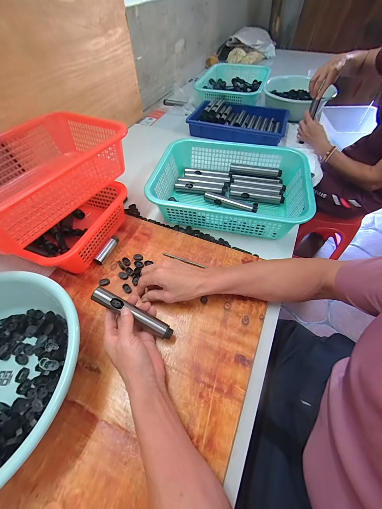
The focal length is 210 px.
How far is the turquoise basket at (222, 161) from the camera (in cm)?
57.5
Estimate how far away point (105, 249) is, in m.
0.48
